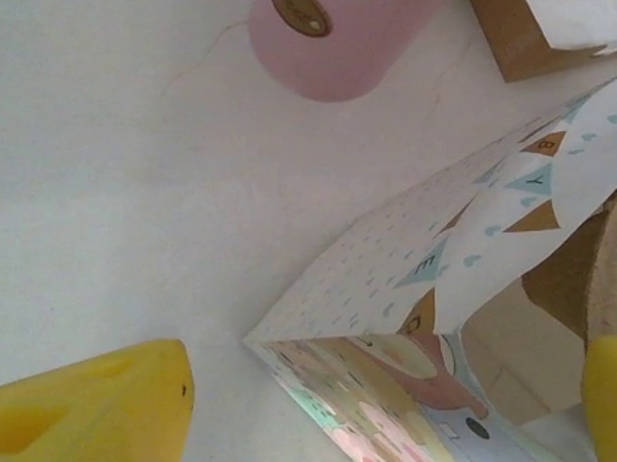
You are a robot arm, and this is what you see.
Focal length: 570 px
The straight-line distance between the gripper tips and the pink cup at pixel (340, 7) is 0.223 m.
